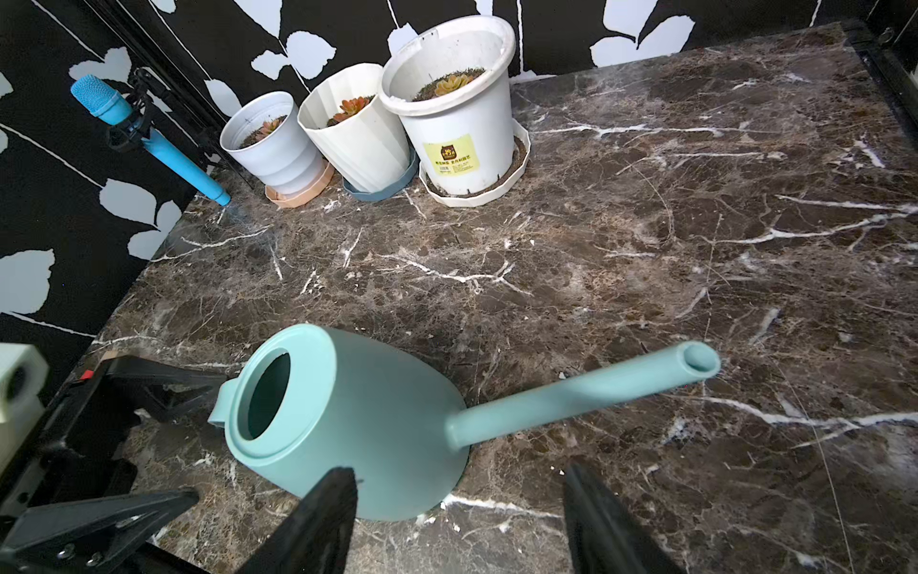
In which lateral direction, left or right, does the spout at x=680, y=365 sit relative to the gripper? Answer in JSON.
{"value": "right"}
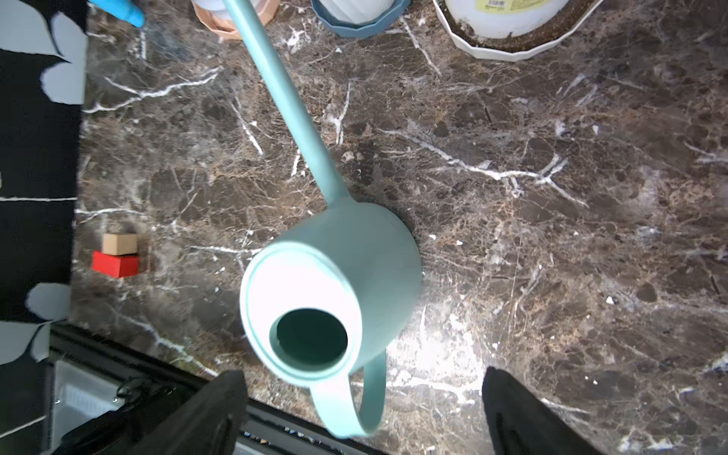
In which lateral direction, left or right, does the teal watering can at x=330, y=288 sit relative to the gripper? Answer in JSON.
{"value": "left"}
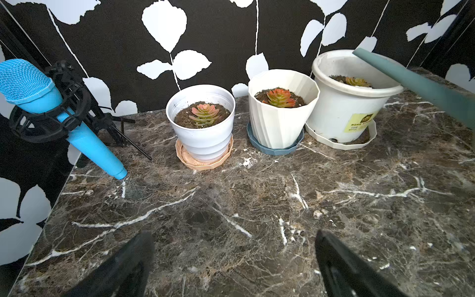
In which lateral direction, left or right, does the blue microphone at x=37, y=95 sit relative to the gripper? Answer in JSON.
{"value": "left"}
